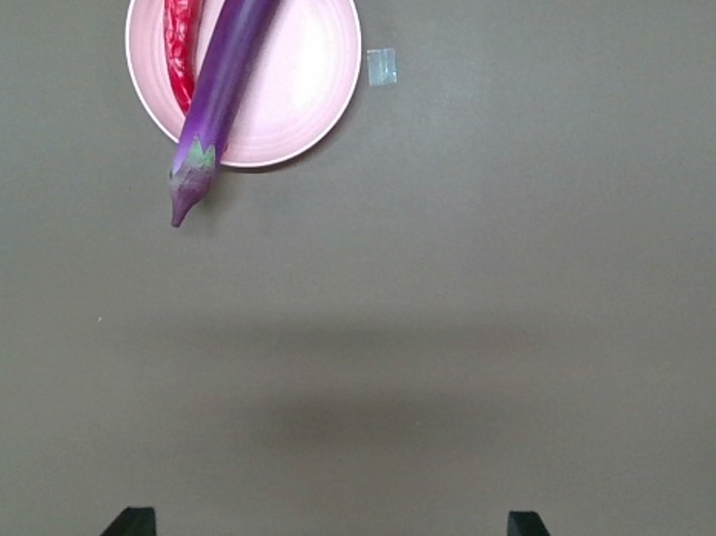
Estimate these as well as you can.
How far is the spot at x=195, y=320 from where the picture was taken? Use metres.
About 0.563 m.

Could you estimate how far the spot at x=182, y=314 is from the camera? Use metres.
That's 0.563 m.

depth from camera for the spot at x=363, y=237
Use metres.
I'd estimate 0.549 m.

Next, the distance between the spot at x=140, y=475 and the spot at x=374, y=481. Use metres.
roughly 0.232 m

